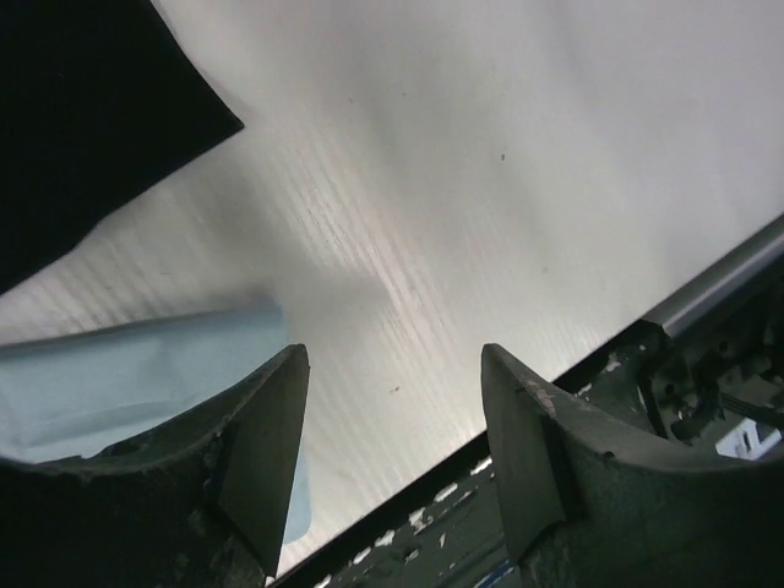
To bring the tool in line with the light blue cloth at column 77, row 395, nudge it left.
